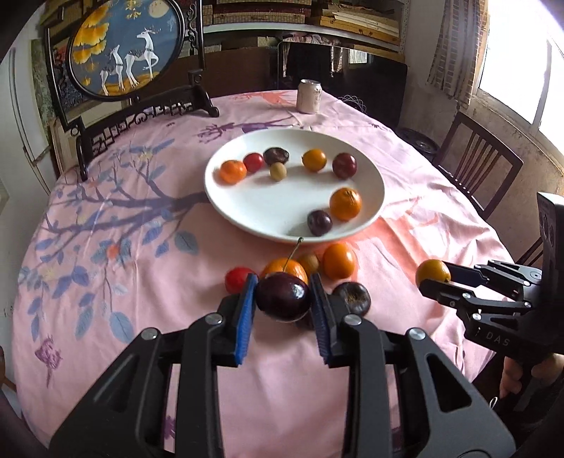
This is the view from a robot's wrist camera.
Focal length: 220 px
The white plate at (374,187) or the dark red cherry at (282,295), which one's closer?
The dark red cherry.

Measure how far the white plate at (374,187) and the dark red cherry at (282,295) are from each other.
Around 251 millimetres.

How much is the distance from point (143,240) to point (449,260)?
Around 420 millimetres.

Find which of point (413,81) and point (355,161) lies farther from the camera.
Point (413,81).

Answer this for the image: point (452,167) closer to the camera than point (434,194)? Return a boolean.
False

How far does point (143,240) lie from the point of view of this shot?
Around 240 millimetres.

